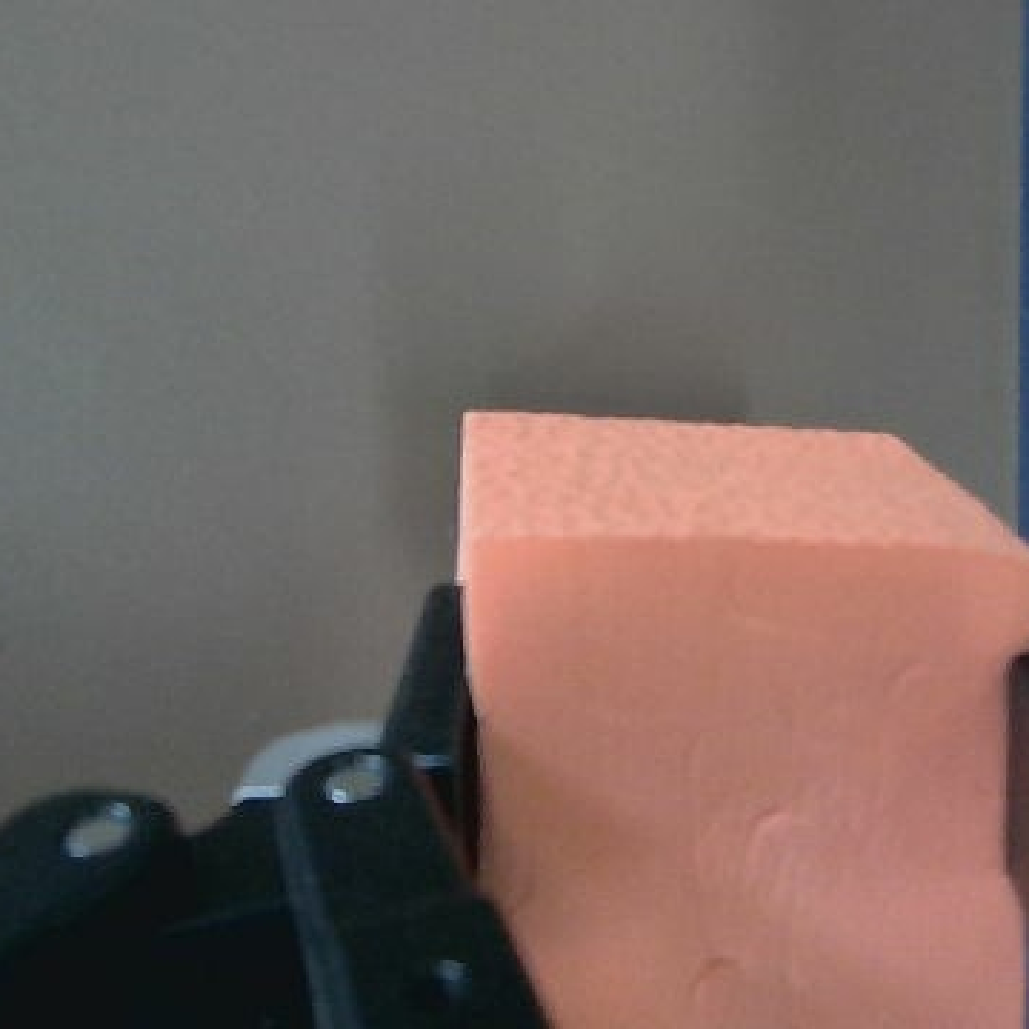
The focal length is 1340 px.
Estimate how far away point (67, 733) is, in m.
0.186
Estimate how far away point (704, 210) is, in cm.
19.3
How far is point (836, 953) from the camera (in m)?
0.130
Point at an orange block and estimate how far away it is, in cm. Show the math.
Position in the image: (744, 635)
Edge pixels: (481, 721), (1004, 721)
Apparent size = 1004 - 481 = 523 px
Real size: about 5.1 cm
Distance = focal length * real size / apparent size = 1340 * 5.1 / 523 = 13.1 cm
